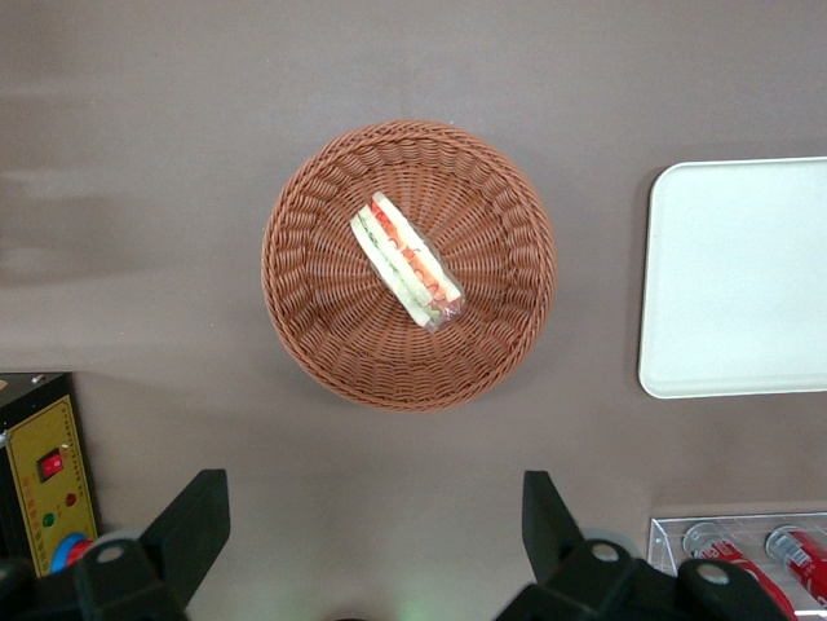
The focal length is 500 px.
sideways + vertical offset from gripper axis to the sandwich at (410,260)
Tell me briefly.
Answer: The gripper should go 0.8 cm right and 5.4 cm up.
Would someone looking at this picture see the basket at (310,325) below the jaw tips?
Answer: No.
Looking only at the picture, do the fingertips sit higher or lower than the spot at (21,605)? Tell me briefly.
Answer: The fingertips are higher in the picture.
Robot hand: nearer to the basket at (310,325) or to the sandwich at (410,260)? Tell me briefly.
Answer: That would be the sandwich.
